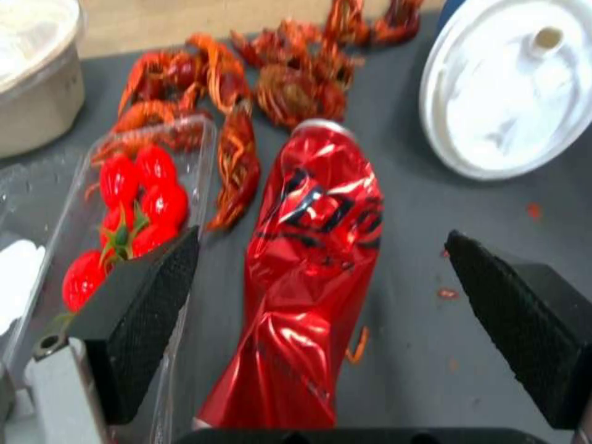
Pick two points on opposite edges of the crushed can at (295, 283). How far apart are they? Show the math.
True size: about 6.1 cm
Edges: (244, 268), (363, 303)
Apparent size = sqrt((363 - 244)^2 + (303 - 268)^2) = 124 px
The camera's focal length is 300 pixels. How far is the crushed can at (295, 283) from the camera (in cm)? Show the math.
Distance from the camera = focal length * true size / apparent size = 300 * 6.1 / 124 = 14.8 cm
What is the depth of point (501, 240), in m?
0.179
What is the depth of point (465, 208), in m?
0.193
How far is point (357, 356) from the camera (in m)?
0.162
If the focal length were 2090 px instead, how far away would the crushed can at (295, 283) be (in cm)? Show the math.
Distance from the camera = focal length * true size / apparent size = 2090 * 6.1 / 124 = 102.8 cm
